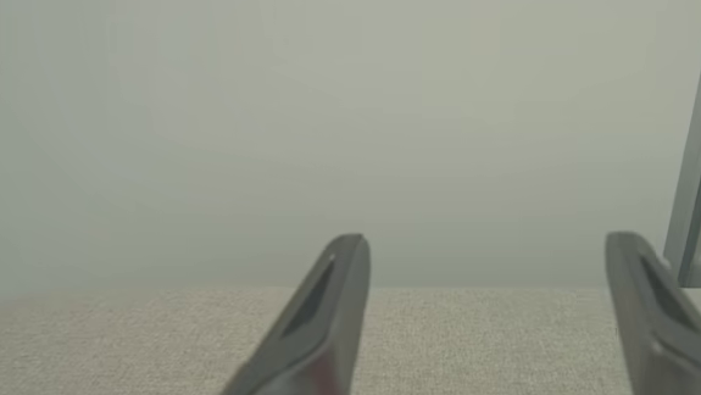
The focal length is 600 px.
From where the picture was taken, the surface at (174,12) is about six hundred fifty-eight millimetres away.
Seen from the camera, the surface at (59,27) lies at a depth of six hundred seventy-nine millimetres.
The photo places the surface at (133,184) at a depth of seven hundred forty-two millimetres.
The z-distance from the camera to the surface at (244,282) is seven hundred seventy-three millimetres.
